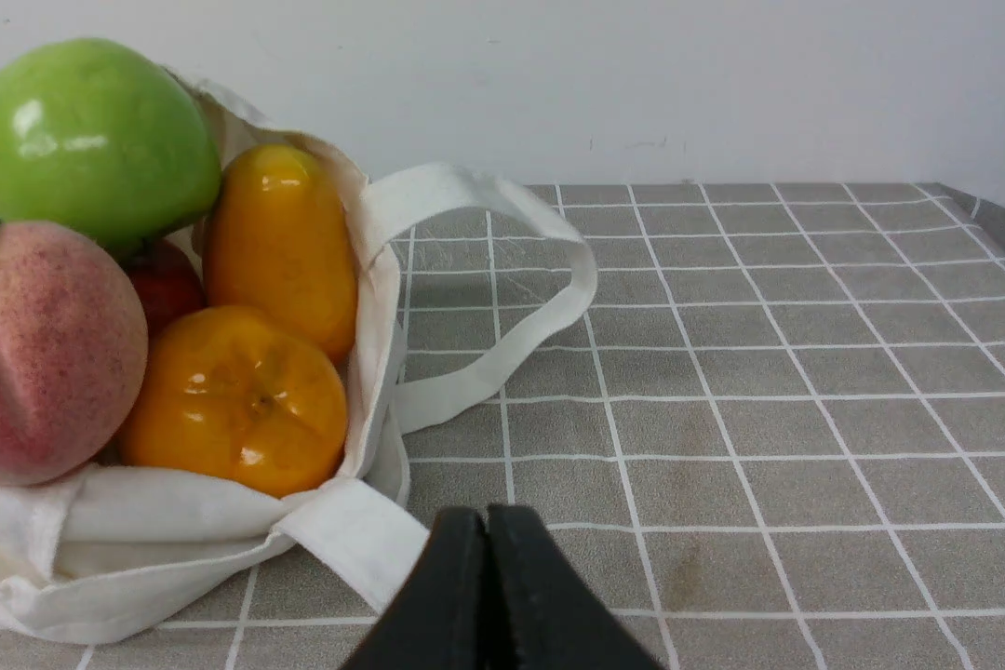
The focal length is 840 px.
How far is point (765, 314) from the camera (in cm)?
46.2
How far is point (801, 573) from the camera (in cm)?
31.3
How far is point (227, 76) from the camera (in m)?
0.559
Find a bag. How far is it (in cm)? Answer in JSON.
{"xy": [124, 549], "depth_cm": 26.7}
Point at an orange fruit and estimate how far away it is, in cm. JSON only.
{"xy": [236, 399], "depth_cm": 28.1}
